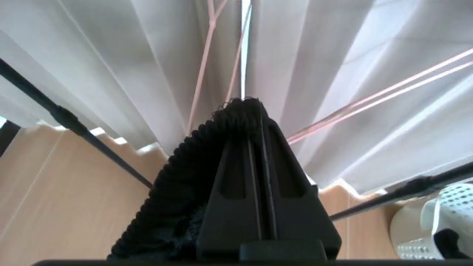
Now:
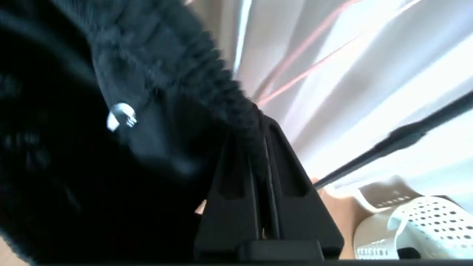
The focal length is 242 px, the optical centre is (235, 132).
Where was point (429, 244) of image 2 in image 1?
[464, 221]
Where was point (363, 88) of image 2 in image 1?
[364, 122]
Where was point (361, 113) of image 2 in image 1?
[369, 142]
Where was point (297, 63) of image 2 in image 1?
[298, 117]
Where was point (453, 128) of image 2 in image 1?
[458, 138]
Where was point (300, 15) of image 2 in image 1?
[290, 81]
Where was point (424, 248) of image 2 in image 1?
[460, 227]
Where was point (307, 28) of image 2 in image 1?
[300, 92]
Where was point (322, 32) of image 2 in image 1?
[317, 96]
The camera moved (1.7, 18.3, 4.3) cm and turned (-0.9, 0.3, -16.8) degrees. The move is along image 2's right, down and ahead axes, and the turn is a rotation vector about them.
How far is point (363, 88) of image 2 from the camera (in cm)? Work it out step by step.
In image 1: (364, 122)
Lens distortion: small
With the camera's turn undone = (364, 122) rotated by (0.9, -0.3, 16.8) degrees = (360, 156)
Parallax in y = 156 - 88 = 68 px
Pixels from centre = 156 - 132 = 24 px
Depth = (focal length * move down - pixels from centre * move ahead) / parallax = (242 * 18.3 - 24 * 4.3) / 68 = (4428.6 - 103.2) / 68 = 4325.4 / 68 = 63.6 cm
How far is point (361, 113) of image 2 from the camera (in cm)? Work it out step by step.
In image 1: (369, 142)
Lens distortion: small
With the camera's turn undone = (369, 142) rotated by (0.9, -0.3, 16.8) degrees = (359, 176)
Parallax in y = 176 - 113 = 63 px
Pixels from centre = 176 - 132 = 44 px
Depth = (focal length * move down - pixels from centre * move ahead) / parallax = (242 * 18.3 - 44 * 4.3) / 63 = (4428.6 - 189.2) / 63 = 4239.4 / 63 = 67.3 cm
